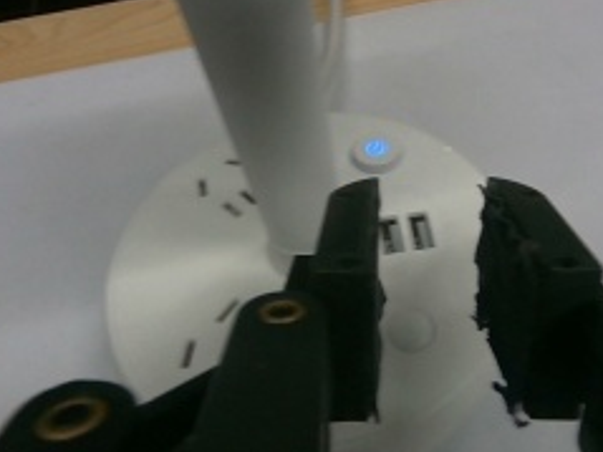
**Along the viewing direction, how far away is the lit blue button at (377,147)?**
17.5 centimeters from the camera.

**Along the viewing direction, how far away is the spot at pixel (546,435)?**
14.4 centimeters from the camera.

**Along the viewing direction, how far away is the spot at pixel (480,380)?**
13.1 centimeters from the camera.

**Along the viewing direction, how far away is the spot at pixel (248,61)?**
9.9 centimeters from the camera.

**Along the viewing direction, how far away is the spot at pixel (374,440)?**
12.6 centimeters from the camera.

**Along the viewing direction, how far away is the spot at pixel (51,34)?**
34.5 centimeters from the camera.

